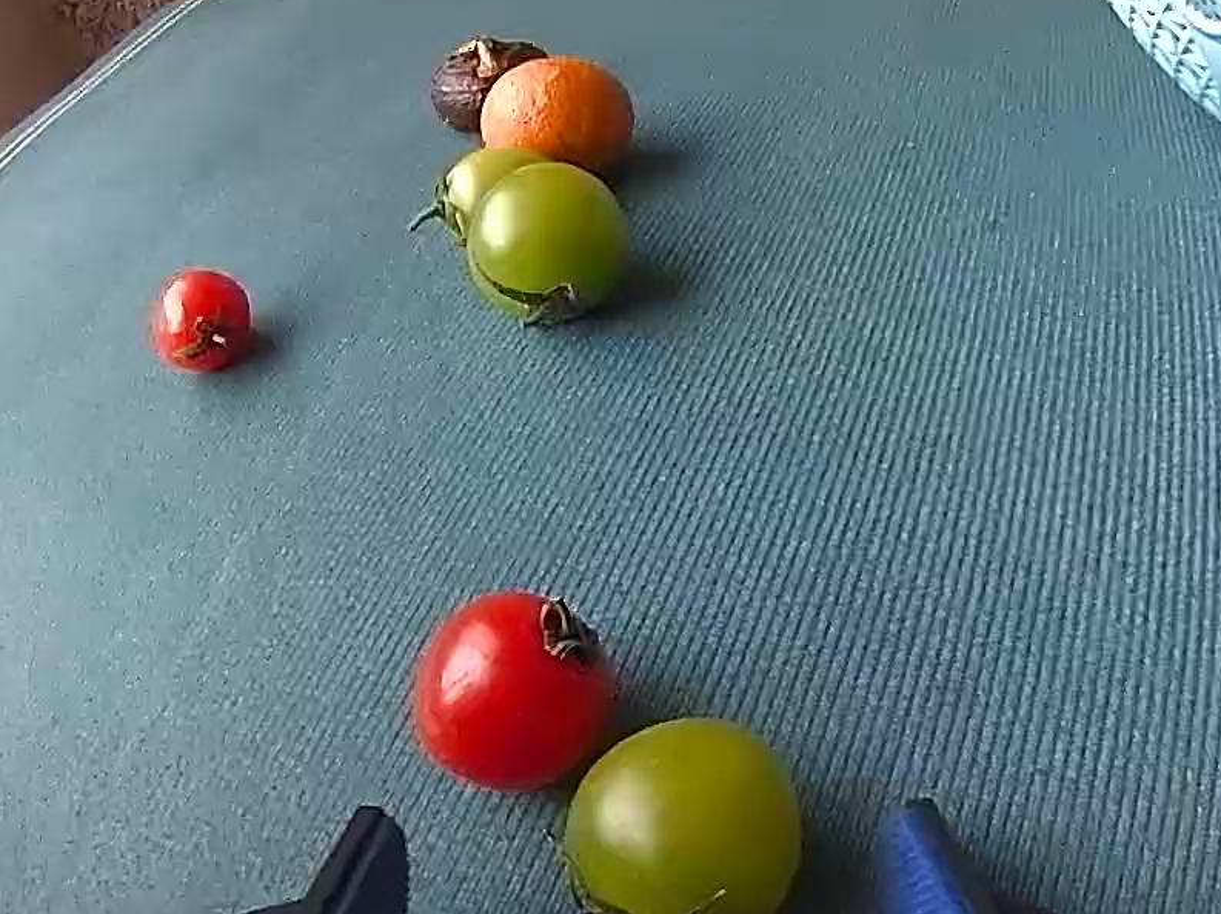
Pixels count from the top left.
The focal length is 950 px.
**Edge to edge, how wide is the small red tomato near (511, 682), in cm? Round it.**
3 cm

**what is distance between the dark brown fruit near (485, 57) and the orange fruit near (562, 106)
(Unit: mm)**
67 mm

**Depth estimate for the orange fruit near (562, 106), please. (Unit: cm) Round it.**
22 cm

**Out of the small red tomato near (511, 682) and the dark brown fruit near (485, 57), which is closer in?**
the small red tomato

